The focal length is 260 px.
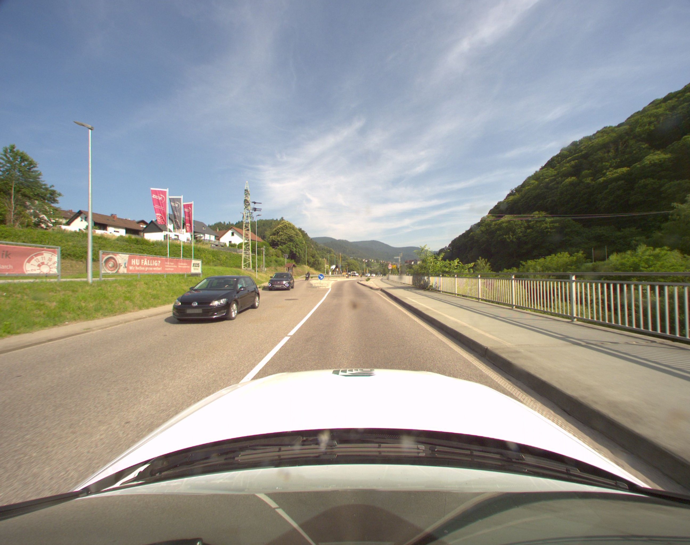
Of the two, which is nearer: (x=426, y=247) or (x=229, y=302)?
(x=229, y=302)

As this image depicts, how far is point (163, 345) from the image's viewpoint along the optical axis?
5.50m

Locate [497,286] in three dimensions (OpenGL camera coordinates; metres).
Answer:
(5.56, -0.58, -9.72)

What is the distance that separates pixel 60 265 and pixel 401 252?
28.7 m

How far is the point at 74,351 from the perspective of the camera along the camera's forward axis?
5.22 m

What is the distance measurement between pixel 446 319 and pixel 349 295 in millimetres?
10464

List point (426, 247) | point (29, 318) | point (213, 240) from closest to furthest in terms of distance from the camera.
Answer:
point (29, 318), point (426, 247), point (213, 240)

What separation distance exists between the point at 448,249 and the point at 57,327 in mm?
20497

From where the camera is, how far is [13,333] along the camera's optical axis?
20.5 ft

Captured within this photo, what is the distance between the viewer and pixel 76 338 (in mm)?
6313

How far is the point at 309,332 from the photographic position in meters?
6.64

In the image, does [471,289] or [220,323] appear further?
[471,289]

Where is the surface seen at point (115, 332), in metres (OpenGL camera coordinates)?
(-6.19, -1.61, -6.81)

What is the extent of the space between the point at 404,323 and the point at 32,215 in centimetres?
5127

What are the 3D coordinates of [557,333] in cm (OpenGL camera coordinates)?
(417, -125, -520)

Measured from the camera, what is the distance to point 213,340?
5821 millimetres

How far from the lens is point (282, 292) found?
1968 cm

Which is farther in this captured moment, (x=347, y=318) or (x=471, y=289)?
(x=471, y=289)

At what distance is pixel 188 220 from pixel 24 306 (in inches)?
922

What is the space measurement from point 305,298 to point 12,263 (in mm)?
10807

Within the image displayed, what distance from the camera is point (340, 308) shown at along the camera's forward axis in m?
10.6

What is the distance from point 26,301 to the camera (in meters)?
7.29

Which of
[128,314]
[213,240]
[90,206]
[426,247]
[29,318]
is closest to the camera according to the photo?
[29,318]
